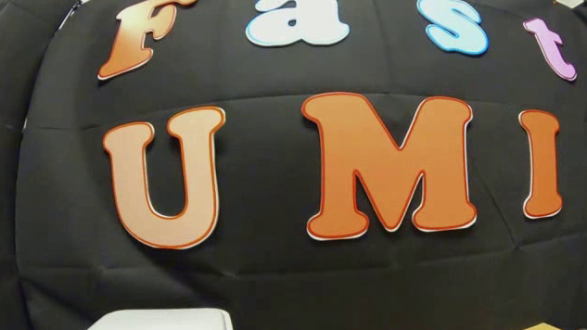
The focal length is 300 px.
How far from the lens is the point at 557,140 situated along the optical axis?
1.806ft

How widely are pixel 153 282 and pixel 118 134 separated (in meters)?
0.408

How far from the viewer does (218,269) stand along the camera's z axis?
57.6 cm

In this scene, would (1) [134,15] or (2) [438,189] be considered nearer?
(2) [438,189]

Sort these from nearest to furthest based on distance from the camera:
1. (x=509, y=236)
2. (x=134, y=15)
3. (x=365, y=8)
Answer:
(x=509, y=236) < (x=365, y=8) < (x=134, y=15)

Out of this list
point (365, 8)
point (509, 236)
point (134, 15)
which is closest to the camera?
point (509, 236)

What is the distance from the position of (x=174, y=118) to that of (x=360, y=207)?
1.462ft

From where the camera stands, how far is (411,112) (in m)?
0.579

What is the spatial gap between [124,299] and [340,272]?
54.1cm

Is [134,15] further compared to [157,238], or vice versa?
[134,15]

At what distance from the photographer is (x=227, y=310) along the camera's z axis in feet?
1.866

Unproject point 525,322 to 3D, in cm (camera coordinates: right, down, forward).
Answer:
(64.8, 47.4, 51.3)

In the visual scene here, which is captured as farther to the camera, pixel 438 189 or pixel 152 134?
pixel 152 134

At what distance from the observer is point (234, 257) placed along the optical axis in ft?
1.884

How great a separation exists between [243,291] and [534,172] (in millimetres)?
766

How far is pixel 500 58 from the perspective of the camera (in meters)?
0.586

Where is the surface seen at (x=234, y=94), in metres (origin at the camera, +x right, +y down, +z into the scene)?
(-0.130, -0.178, 0.618)

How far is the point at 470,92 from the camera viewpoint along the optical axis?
1.907ft

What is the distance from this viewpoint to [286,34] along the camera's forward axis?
24.99 inches

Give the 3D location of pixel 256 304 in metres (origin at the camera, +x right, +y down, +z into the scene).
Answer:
(-0.086, 0.338, 0.566)

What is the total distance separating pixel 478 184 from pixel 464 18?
516 mm

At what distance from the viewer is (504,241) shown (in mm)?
539

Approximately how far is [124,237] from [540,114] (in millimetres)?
1109
